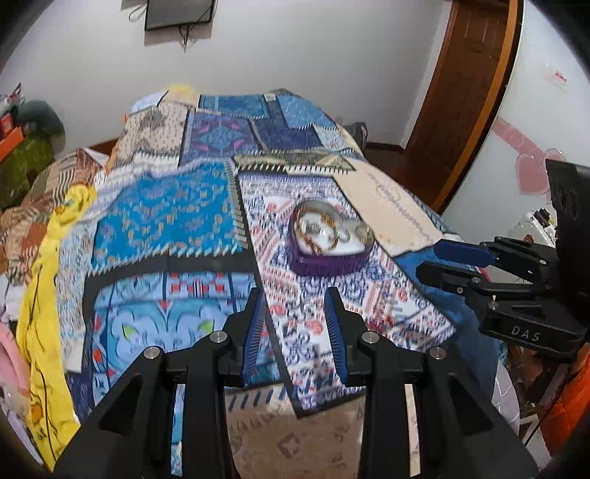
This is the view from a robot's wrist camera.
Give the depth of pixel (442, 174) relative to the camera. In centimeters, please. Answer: Around 160.9 centimeters.
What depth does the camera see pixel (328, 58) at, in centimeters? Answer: Around 121.8 centimeters.
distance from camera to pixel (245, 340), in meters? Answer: Around 0.078 meters.
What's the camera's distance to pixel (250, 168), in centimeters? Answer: Around 35.5 centimeters.
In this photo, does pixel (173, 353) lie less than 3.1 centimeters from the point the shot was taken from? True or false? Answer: False.
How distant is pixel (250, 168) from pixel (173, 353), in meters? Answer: Around 0.328 meters.
